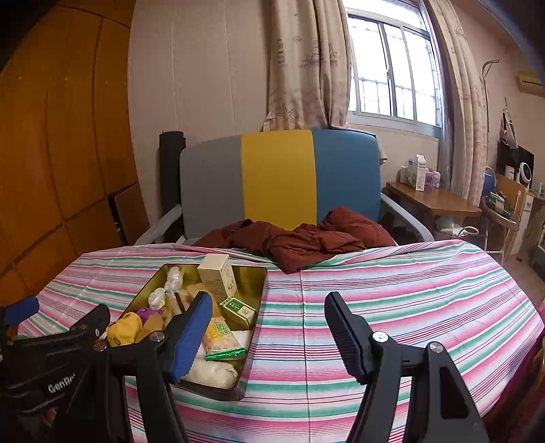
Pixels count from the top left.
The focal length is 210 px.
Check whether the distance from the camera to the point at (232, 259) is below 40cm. No.
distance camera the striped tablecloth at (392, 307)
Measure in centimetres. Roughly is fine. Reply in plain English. Looks like 37cm.
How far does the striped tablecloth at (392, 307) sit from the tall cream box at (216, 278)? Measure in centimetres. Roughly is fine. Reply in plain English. Roughly 37cm in a straight line.
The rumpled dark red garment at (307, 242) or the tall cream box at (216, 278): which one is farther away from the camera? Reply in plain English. The rumpled dark red garment, it's more distant.
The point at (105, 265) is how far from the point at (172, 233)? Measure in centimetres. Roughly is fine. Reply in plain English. Best guess: 69cm.
